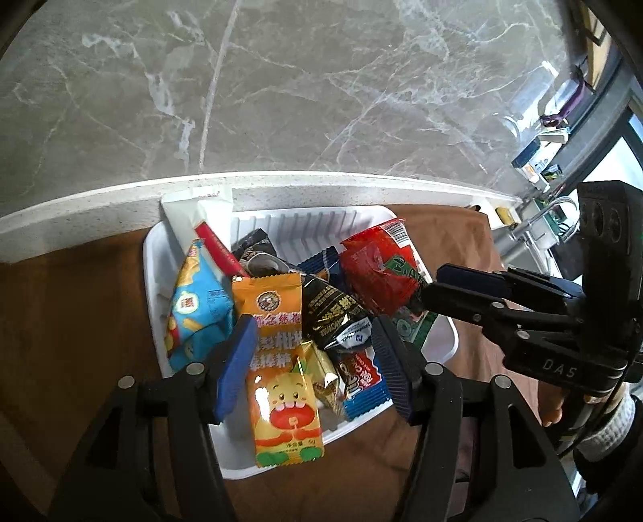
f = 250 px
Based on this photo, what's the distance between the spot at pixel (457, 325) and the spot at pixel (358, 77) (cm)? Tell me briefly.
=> Close to 31.2 centimetres.
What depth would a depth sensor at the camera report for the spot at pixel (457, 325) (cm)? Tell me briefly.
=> 29.1 centimetres.
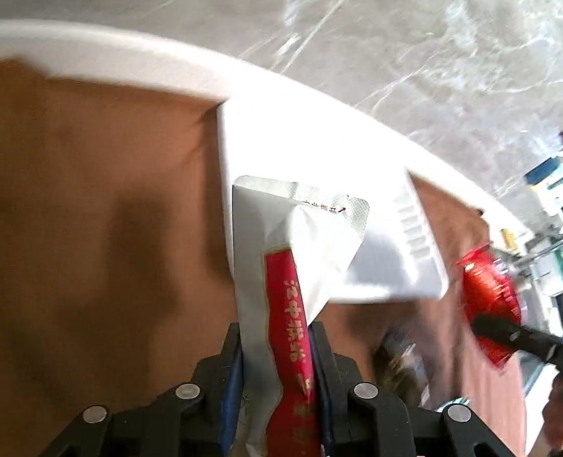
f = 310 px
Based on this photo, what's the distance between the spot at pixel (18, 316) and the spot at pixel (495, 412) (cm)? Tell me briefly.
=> Close to 58.8 centimetres.
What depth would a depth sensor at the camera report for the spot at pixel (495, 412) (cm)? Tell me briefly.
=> 34.1 centimetres.
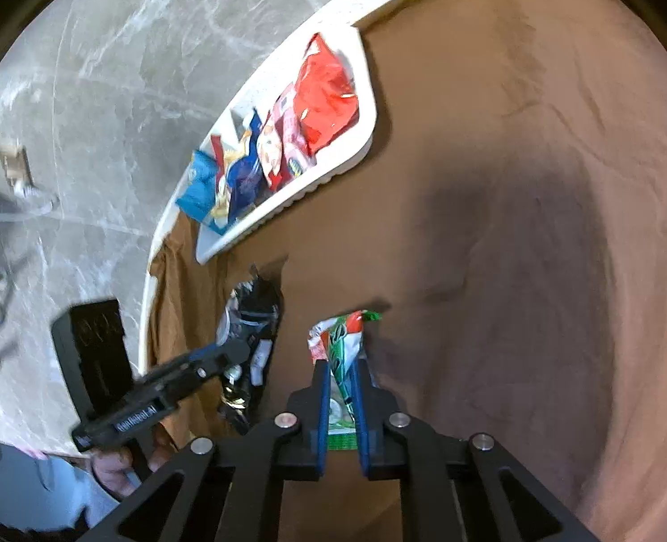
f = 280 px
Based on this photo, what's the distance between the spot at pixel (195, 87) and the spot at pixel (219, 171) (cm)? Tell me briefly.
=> Close to 14.0 centimetres.
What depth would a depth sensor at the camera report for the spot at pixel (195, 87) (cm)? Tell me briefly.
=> 27.0 centimetres.
